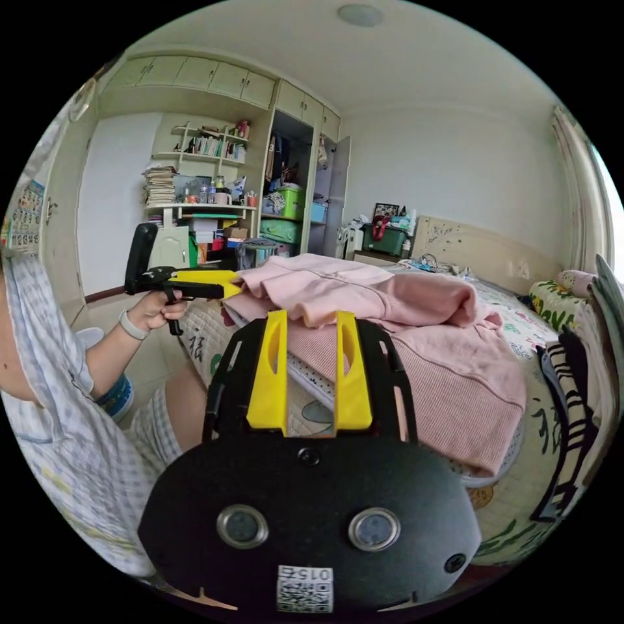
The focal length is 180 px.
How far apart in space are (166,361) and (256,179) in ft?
7.24

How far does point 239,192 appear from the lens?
1.99 m

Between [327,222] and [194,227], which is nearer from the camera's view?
[194,227]

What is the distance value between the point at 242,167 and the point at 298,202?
96.6cm

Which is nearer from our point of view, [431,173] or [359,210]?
[431,173]

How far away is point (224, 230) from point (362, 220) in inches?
70.50

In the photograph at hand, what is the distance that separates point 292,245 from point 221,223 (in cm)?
106.4

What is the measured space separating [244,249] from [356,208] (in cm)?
185.0

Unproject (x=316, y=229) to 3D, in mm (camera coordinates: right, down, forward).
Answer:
(60, -1482, 2933)

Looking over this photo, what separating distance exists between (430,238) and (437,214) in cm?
35.7

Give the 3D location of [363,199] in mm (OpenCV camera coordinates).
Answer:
(750, -1752, 2396)

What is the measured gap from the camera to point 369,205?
7.774 feet

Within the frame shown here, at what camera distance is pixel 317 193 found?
2675 millimetres

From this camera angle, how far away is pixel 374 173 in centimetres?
214.4

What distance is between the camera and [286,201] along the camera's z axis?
2.23 meters

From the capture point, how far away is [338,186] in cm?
253.5

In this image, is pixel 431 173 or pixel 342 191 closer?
pixel 431 173

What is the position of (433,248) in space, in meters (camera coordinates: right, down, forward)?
(1.526, -0.853, 1.941)

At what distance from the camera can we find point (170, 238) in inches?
55.23

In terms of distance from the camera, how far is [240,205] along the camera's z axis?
191.1cm

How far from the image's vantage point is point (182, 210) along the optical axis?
1.46 m
